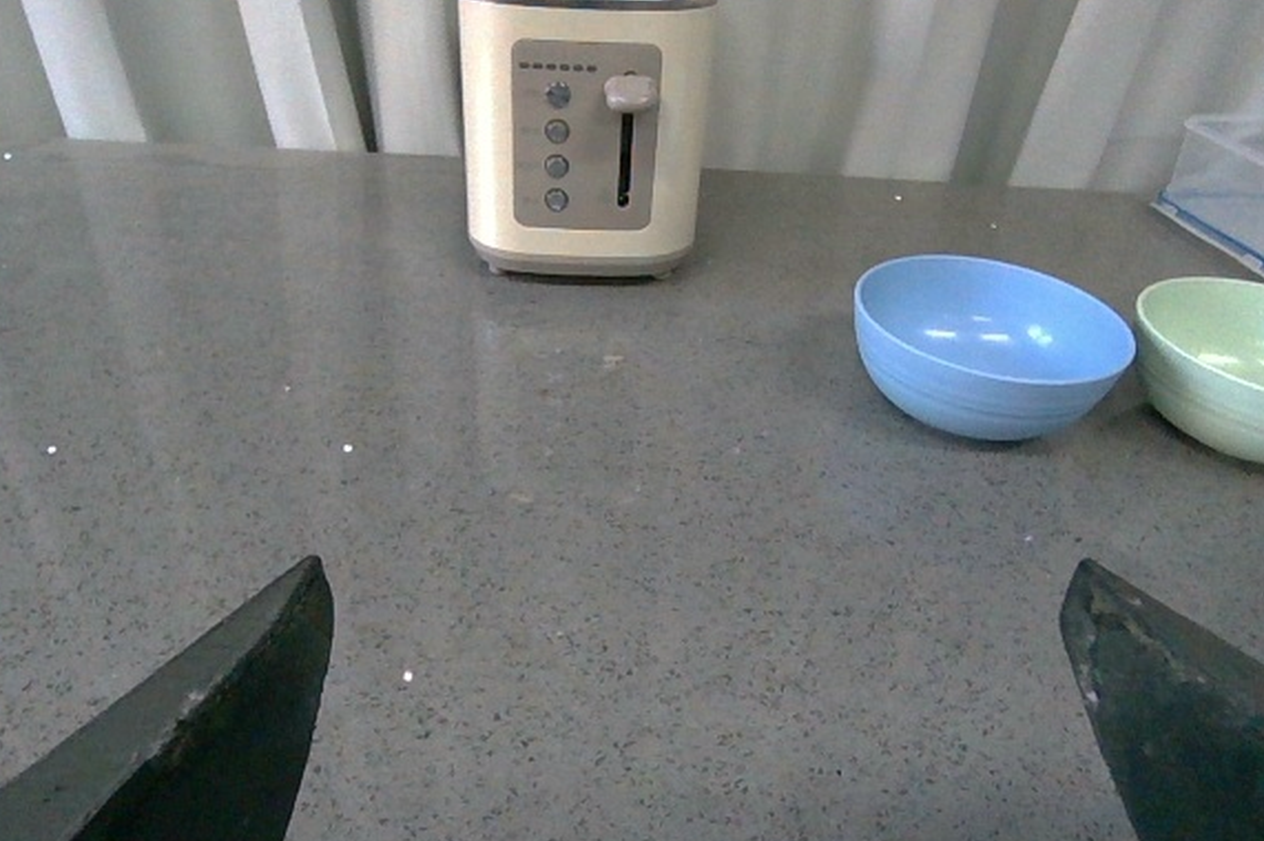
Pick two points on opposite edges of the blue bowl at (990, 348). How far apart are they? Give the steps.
Real size ≈ 12.1 cm
Edge pixels: (854, 317), (1114, 382)
Apparent size = √((1114 − 854)² + (382 − 317)²) = 268 px
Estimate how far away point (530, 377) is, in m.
0.493
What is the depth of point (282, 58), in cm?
75.8
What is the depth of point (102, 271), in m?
0.592
